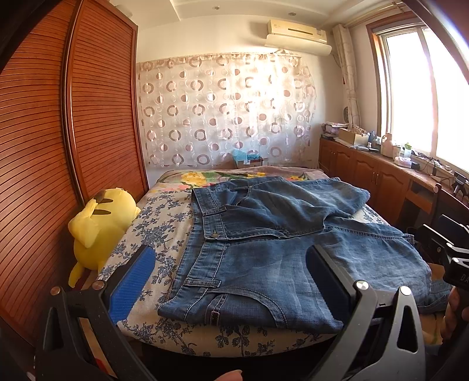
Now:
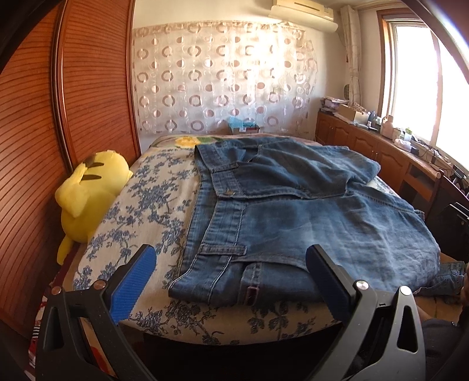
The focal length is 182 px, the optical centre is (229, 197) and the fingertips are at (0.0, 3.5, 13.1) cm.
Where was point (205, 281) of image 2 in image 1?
[184, 305]
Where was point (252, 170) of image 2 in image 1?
[238, 213]
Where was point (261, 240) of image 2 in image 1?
[234, 276]
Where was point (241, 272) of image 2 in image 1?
[211, 300]
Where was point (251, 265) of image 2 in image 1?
[219, 296]
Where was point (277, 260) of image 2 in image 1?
[239, 292]
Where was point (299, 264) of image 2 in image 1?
[255, 297]
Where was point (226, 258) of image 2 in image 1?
[203, 289]
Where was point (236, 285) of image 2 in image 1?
[205, 309]
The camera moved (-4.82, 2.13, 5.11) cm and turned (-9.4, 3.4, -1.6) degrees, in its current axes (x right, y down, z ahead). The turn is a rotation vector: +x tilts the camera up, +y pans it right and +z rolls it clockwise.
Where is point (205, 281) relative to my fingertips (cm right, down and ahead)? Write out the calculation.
Match in image 1: (184, 305)
Lens distortion: too large to triangulate
Depth by eye ≈ 15.5 cm
Right of the camera ≈ -2.2 cm
Down from the camera ≈ 7.8 cm
Offset = (right, down, depth) − fingertips = (-2.2, 7.8, 15.5) − (0.0, 3.5, 13.1) = (-2.2, 4.3, 2.4) cm
If I closed now, would that point be between the fingertips? no
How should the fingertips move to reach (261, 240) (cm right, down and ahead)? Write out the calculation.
Match in image 1: (234, 276)
Lens distortion: small
Without the rotation = (234, 276) rotated by (9.4, -3.4, 1.6) degrees = (222, 243)
Parallax in x = 222 − 261 = -39 px
Pixels from centre = 222 − 229 = -7 px
Depth = (focal length × move right − pixels from centre × move ahead) / parallax = (182 × (-4.82) − (-7) × 5.11) / (-39) = (-877.24 − (-35.77)) / (-39) = -841.47 / (-39) = 21.6 cm
Right of the camera ≈ 3.9 cm
Down from the camera ≈ 5.3 cm
Offset = (right, down, depth) − fingertips = (3.9, 5.3, 21.6) − (0.0, 3.5, 13.1) = (3.9, 1.8, 8.5) cm
If I closed now, would that point be between the fingertips? no
